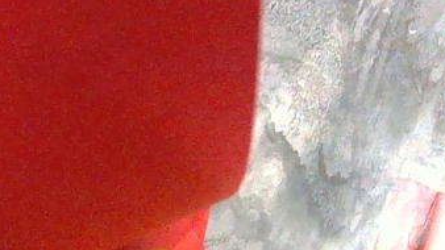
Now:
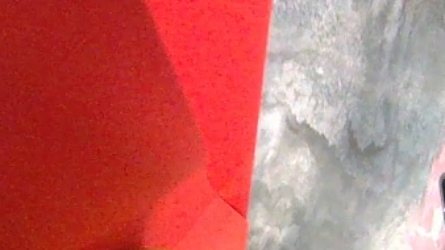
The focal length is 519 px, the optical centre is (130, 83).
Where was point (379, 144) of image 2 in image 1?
[345, 175]
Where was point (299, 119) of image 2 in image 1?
[277, 128]
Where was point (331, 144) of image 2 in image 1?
[302, 163]
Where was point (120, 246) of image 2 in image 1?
moved
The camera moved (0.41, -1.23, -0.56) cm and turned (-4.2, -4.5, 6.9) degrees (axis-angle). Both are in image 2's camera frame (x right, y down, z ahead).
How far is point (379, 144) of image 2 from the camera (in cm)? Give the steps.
In image 1: (345, 175)
Lens distortion: small
Without the rotation = (345, 175) rotated by (4.2, 4.5, -6.9) degrees = (400, 109)
Parallax in y = 109 - 144 = -35 px
Pixels from centre = 109 - 83 = 26 px
Depth = (focal length × move down - pixels from centre × move ahead) / parallax = (519 × (-1.23) - 26 × (-0.56)) / (-35) = (-638.37 - (-14.56)) / (-35) = -623.81 / (-35) = 17.8 cm
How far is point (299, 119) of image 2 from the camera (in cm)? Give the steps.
In image 1: (277, 128)
Lens distortion: small
Without the rotation = (277, 128) rotated by (4.2, 4.5, -6.9) degrees = (324, 70)
Parallax in y = 70 - 119 = -49 px
Pixels from centre = 70 - 83 = -13 px
Depth = (focal length × move down - pixels from centre × move ahead) / parallax = (519 × (-1.23) - (-13) × (-0.56)) / (-49) = (-638.37 - 7.28) / (-49) = -645.65 / (-49) = 13.2 cm
